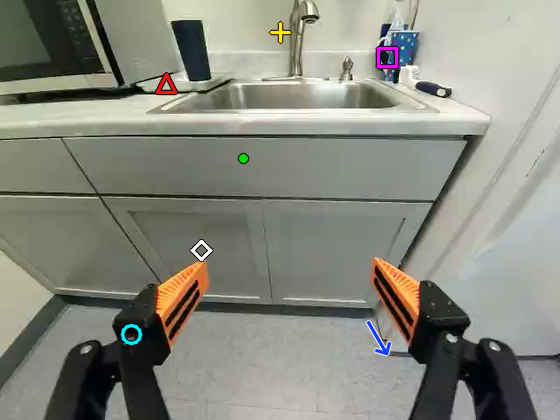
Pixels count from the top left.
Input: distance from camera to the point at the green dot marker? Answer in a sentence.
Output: In this image, the depth of the point at the green dot marker is roughly 48.2 centimetres.
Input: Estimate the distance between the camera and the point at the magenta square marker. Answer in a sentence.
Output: From the lens, the point at the magenta square marker is about 74.8 centimetres away.
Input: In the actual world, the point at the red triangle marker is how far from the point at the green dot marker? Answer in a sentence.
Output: The actual distance between the point at the red triangle marker and the point at the green dot marker is close to 42.1 centimetres.
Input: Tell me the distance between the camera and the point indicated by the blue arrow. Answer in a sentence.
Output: The camera is separated from the point indicated by the blue arrow by 85.9 centimetres.
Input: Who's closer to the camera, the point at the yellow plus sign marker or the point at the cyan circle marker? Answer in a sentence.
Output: Checking the point at the yellow plus sign marker against the point at the cyan circle marker, the one with less depth is the point at the cyan circle marker.
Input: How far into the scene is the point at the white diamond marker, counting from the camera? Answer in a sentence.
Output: Relative to the camera, the point at the white diamond marker sits at a depth of 71.9 centimetres.
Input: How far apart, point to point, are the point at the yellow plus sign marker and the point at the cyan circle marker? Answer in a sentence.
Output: The distance separating the point at the yellow plus sign marker and the point at the cyan circle marker is roughly 105.3 centimetres.
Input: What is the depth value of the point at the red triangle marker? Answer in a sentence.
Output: Seen from the camera, the point at the red triangle marker lies at a depth of 64.2 centimetres.
